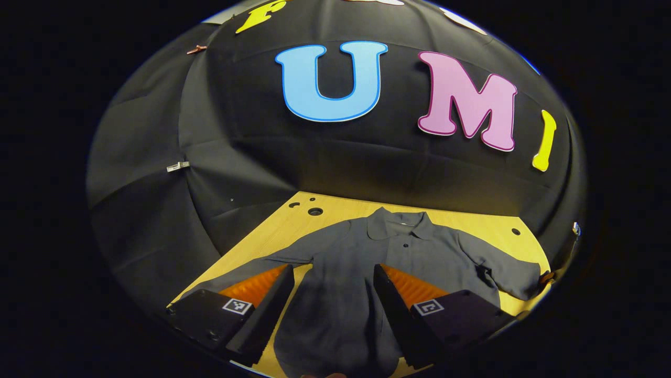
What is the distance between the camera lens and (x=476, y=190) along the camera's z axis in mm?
440

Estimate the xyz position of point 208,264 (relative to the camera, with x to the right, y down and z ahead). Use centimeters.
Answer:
(-60.5, 38.9, 56.0)

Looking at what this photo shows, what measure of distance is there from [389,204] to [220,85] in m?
0.919

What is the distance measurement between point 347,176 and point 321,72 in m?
0.402

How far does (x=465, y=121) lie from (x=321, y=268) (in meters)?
0.555

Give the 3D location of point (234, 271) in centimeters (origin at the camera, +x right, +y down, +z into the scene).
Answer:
(-23.0, 20.3, 29.2)

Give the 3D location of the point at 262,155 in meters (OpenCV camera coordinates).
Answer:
(-0.294, -0.175, 0.623)

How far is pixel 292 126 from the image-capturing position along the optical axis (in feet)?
1.646

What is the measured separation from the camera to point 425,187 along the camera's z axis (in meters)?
0.513

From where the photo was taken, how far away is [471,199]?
0.475 m

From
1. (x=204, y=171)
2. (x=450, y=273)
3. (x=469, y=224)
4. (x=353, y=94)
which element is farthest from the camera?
(x=204, y=171)

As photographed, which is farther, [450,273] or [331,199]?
[331,199]

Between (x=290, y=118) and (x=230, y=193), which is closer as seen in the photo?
(x=290, y=118)

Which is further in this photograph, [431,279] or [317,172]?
[317,172]

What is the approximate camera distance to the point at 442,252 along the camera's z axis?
347mm

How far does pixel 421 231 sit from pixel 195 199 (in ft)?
2.850

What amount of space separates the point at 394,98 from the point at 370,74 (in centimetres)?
9.9

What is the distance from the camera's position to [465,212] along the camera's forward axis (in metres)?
0.519

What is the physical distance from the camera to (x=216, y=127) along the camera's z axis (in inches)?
21.54

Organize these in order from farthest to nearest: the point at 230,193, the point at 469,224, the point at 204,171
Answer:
the point at 230,193 > the point at 204,171 > the point at 469,224

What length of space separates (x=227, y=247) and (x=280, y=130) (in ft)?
2.125

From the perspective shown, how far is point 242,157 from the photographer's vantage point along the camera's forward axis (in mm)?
640

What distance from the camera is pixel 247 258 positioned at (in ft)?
1.204
